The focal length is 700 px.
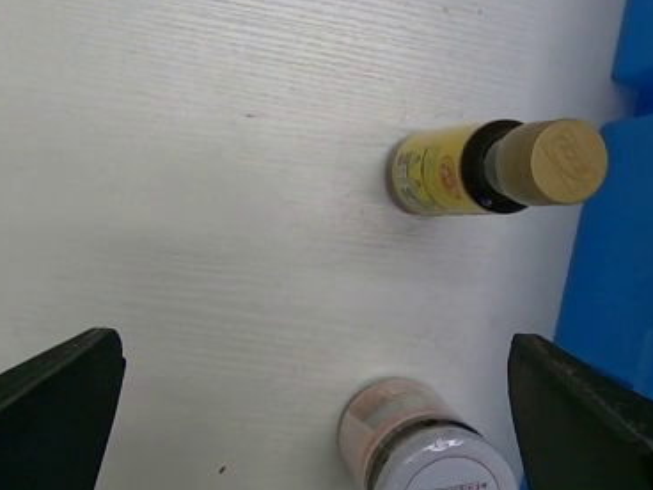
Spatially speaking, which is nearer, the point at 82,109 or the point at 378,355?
the point at 82,109

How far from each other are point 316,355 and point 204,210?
95mm

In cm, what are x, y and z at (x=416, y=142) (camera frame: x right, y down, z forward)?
(4.2, -4.7, 32.6)

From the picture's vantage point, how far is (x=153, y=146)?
0.34 metres

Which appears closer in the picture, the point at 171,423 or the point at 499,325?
the point at 171,423

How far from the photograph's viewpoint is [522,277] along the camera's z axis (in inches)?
15.07

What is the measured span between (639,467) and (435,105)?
0.993 feet

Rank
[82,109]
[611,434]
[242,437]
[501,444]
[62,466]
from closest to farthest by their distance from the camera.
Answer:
[611,434] → [62,466] → [82,109] → [242,437] → [501,444]

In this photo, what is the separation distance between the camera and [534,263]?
38.4 centimetres

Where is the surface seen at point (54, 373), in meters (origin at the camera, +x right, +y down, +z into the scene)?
(-0.046, 0.022, 0.117)

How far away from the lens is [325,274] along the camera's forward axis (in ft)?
1.20

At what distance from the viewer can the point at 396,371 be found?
375 millimetres

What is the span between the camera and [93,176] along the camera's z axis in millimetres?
342

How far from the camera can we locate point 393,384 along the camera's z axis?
0.36m

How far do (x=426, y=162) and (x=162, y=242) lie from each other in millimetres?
138

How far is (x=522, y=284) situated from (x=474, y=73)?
0.12m

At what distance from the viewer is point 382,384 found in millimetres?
363

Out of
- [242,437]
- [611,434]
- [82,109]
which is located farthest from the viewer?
[242,437]

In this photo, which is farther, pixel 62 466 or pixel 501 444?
pixel 501 444

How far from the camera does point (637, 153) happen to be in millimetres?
341

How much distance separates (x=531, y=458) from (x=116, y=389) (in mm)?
87

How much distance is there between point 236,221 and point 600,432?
0.903 ft

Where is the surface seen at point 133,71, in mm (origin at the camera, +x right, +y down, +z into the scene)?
(-93, -84, 341)
